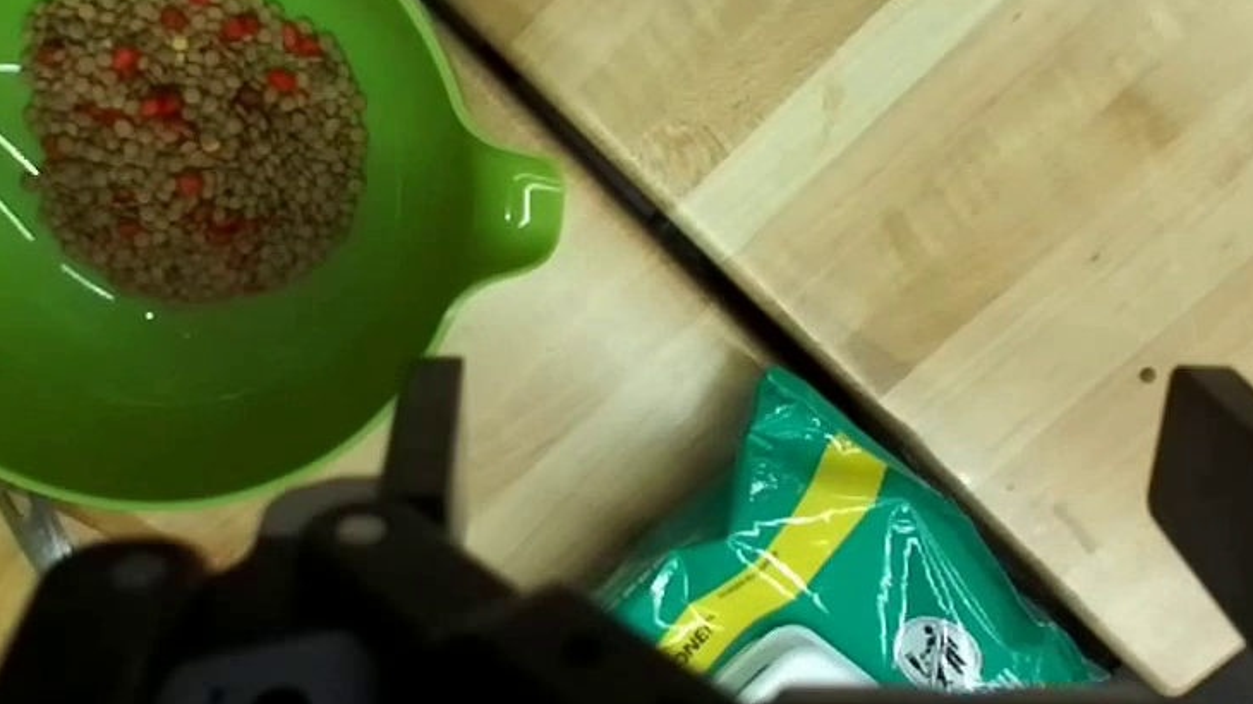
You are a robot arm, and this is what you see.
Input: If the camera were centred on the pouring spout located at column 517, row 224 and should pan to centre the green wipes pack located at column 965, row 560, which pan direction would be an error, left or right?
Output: left
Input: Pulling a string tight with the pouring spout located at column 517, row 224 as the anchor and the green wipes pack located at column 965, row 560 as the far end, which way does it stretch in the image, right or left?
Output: right
